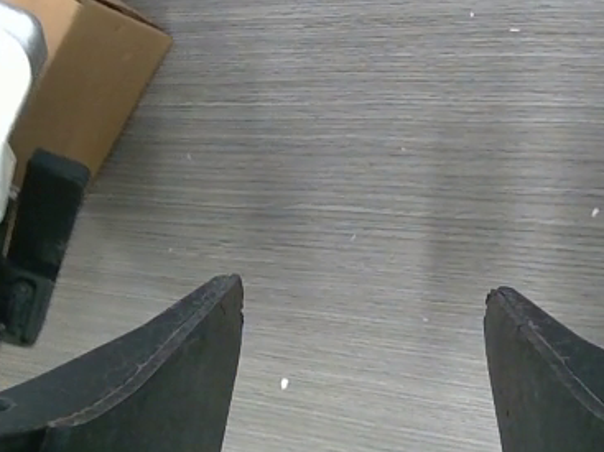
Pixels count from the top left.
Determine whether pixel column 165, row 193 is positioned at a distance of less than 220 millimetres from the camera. no
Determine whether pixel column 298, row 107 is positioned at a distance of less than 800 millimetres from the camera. yes
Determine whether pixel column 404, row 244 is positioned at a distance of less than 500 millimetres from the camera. yes
